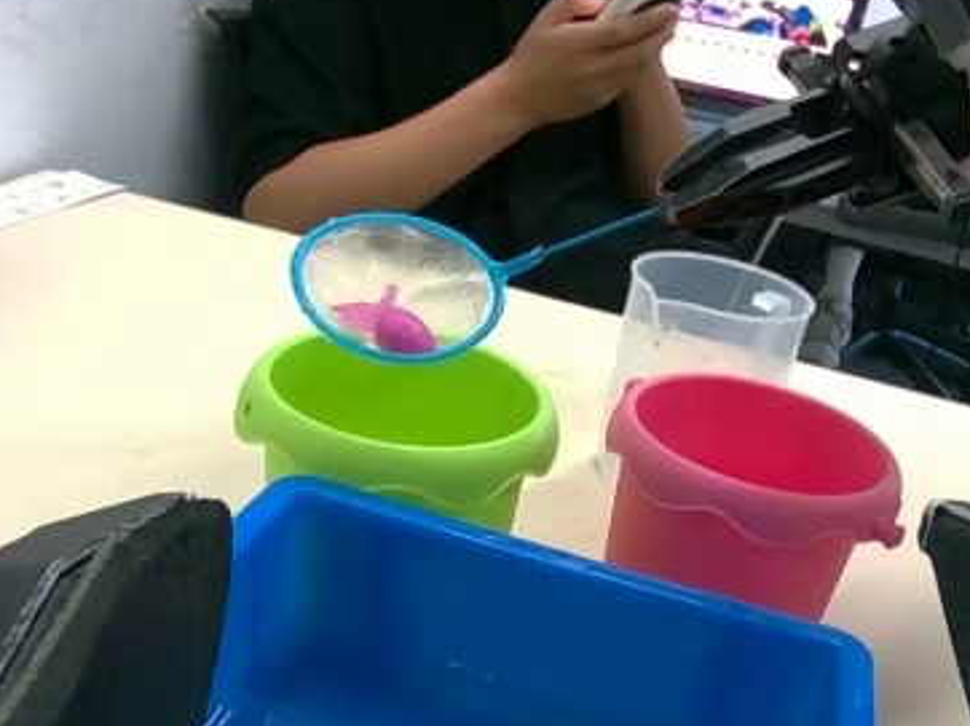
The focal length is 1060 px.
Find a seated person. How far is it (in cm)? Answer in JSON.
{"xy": [470, 33], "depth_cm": 94.8}
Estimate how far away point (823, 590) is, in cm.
39.3
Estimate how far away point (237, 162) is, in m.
0.959
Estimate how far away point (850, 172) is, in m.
0.366
